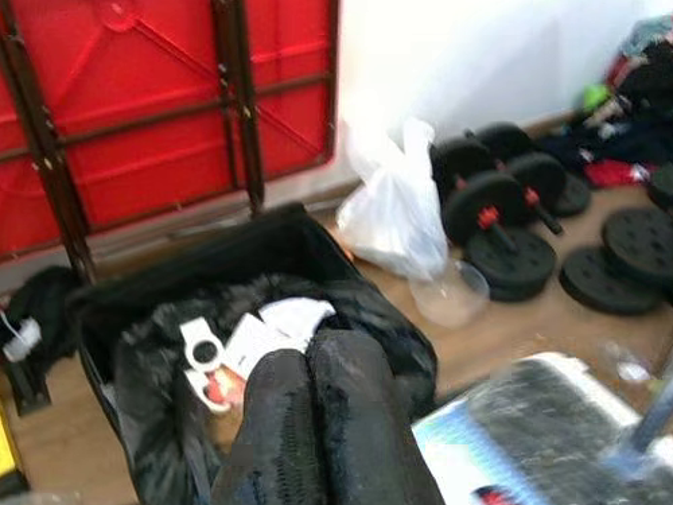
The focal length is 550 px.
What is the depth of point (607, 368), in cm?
112.2
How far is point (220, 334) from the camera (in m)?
0.99
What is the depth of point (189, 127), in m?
1.12
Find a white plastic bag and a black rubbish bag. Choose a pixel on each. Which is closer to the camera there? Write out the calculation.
White plastic bag: pixel (389, 224), depth ~ 129.9 cm
Black rubbish bag: pixel (281, 255), depth ~ 106.9 cm
Comparison: 106.9 < 129.9
Closer: black rubbish bag
